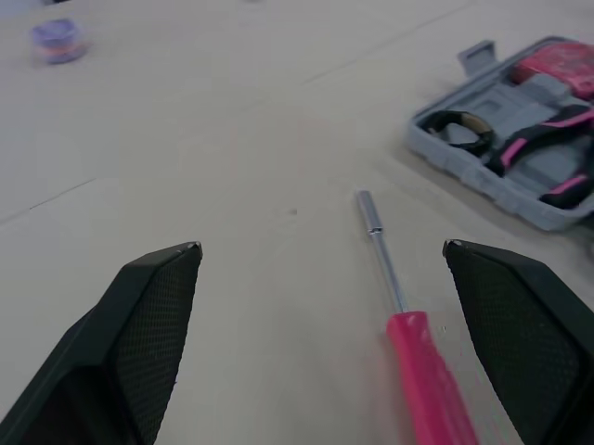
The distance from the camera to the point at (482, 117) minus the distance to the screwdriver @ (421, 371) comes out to 12.2 cm.
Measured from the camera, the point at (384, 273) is 19.4 cm away.
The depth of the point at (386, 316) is 17.7 cm.
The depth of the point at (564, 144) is 24.1 cm.
